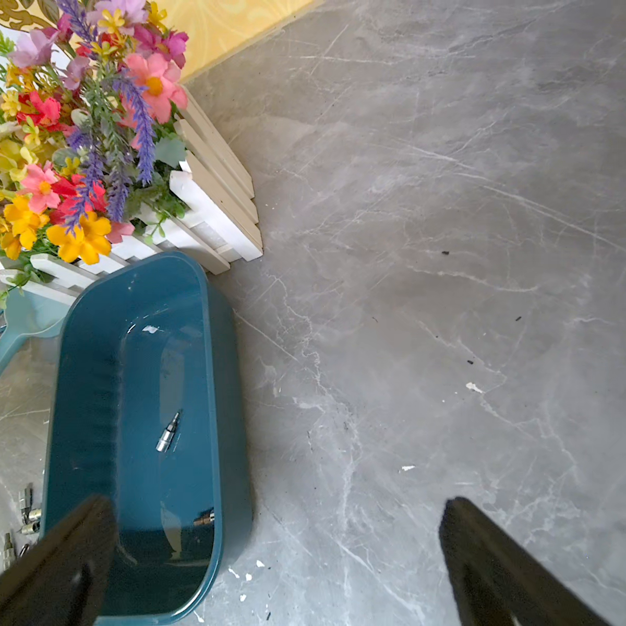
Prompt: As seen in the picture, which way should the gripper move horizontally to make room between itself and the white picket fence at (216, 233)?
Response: Right.

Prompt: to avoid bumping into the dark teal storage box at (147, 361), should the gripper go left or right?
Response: Right.

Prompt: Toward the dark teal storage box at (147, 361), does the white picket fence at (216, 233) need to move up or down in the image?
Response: Down.

